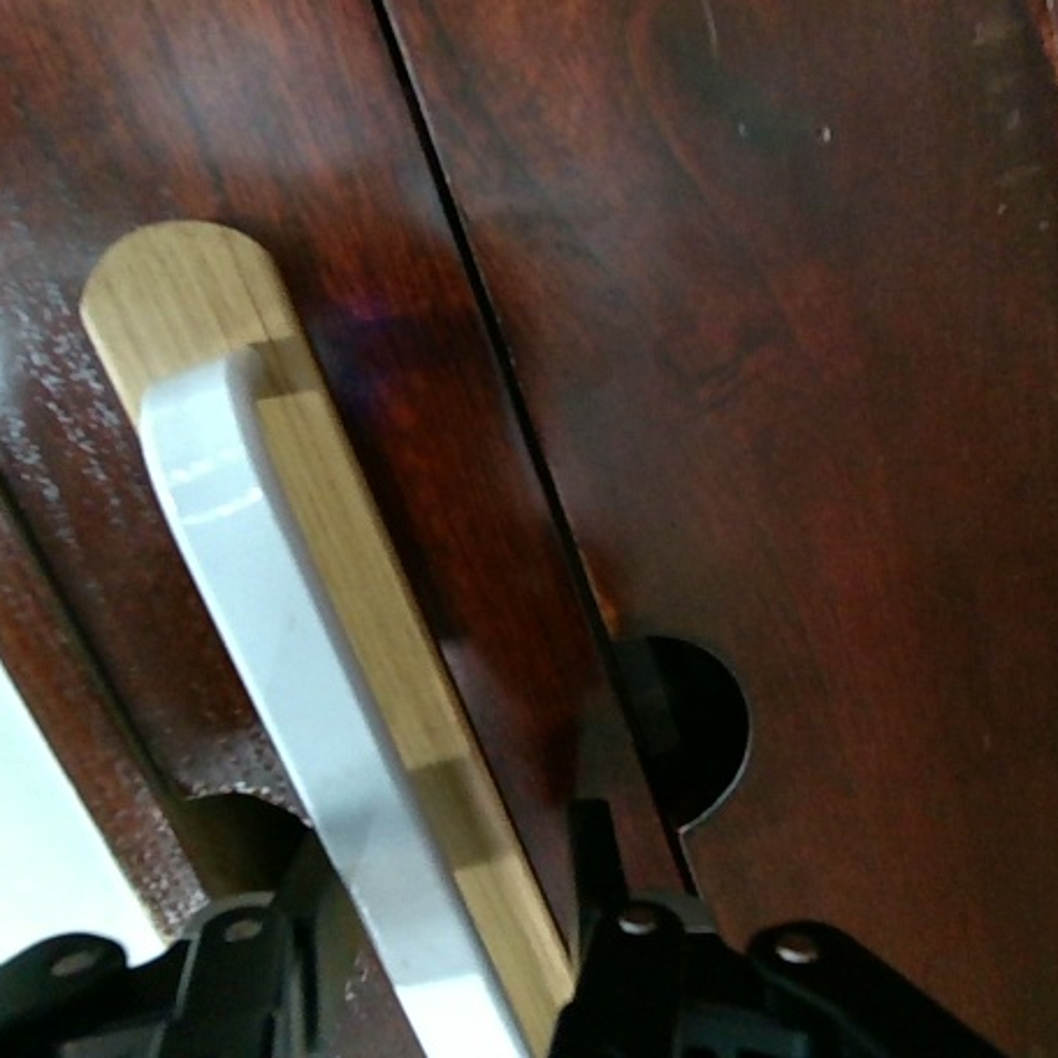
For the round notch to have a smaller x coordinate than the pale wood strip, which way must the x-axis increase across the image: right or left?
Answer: left
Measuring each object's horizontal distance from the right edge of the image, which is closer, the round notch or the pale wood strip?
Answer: the round notch
